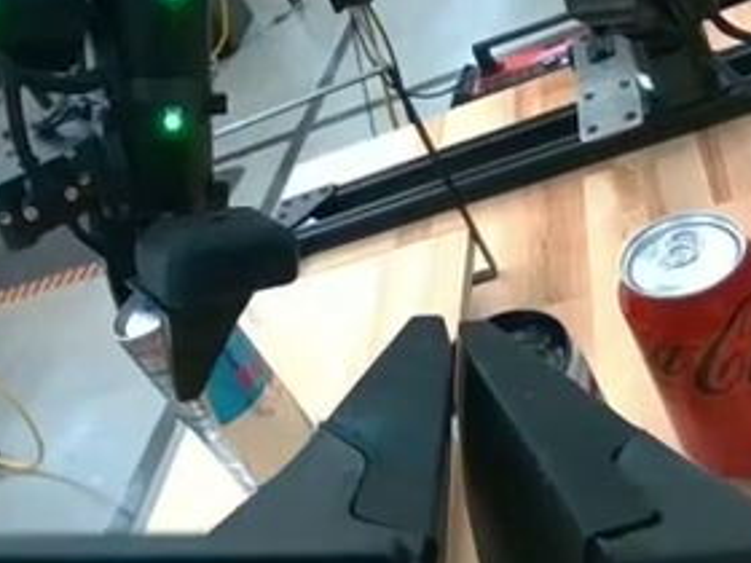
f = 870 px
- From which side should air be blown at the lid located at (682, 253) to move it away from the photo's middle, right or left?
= left
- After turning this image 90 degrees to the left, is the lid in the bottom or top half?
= top
